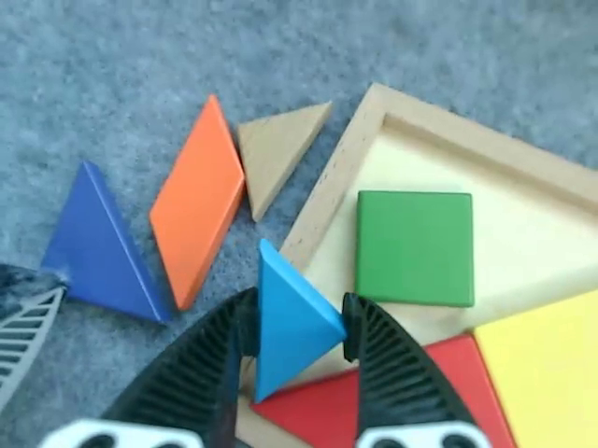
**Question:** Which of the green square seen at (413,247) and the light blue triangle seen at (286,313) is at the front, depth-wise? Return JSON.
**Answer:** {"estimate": "light blue triangle"}

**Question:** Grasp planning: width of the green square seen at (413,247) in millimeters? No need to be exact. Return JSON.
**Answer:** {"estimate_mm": 35}

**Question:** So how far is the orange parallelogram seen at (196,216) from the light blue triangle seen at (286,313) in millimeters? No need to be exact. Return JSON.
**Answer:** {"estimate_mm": 54}

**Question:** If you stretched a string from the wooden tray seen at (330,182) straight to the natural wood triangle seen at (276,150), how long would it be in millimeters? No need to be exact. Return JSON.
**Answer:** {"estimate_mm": 22}

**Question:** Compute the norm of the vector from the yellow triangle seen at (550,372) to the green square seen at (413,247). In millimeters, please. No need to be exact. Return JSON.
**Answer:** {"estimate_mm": 51}

